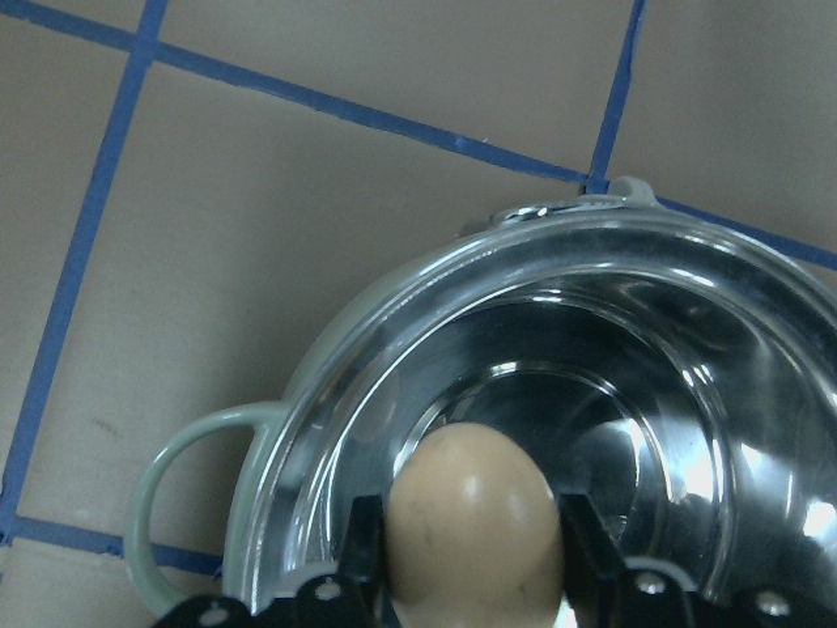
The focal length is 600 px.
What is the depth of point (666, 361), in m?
0.269
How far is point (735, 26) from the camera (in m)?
0.342
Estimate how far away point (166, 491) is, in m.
0.294
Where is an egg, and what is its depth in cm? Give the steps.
Location: (472, 523)
Opposite edges: (385, 525), (559, 525)
Apparent span = 559 - 385 = 174 px
True span ≈ 4.0 cm
Depth = focal length · true span / apparent span = 600 · 4.0 / 174 = 13.8 cm
